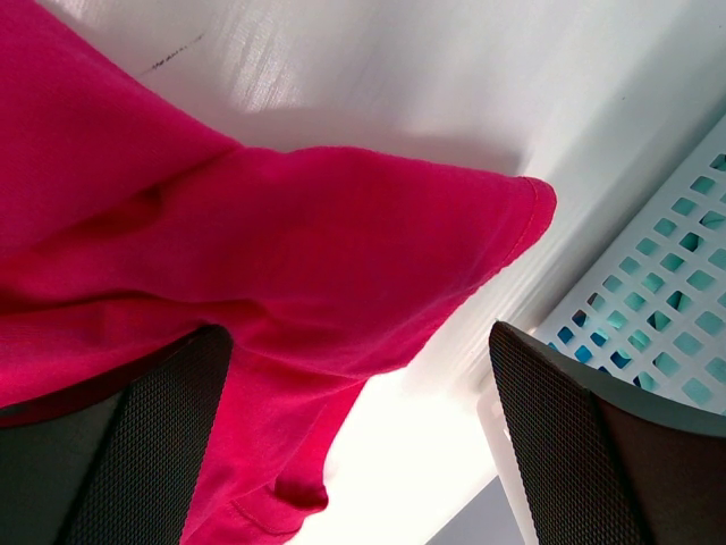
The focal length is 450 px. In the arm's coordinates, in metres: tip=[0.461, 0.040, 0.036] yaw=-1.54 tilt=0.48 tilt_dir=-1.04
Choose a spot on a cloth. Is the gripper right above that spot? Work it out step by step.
Cloth: pixel (150, 229)
Going straight down, the gripper lands at: (356, 325)
Offset right in the picture ≈ -0.051 m
Offset up in the picture ≈ 0.050 m
Picture right, in the arm's axes = (cos(yaw), sin(yaw)) = (cos(-1.54), sin(-1.54)) = (0.031, -1.000)
Picture up, in the arm's axes = (-sin(yaw), cos(yaw)) = (1.000, 0.031)
Move = offset right · picture right + offset up · picture up = -0.051 · (0.031, -1.000) + 0.050 · (1.000, 0.031) = (0.048, 0.053) m
New position = tip + move = (0.461, 0.040) + (0.048, 0.053) = (0.509, 0.093) m
Length of the move = √(0.048² + 0.053²) = 0.072 m
Lined up (within 0.02 m)? 0.072 ≥ 0.02, so no
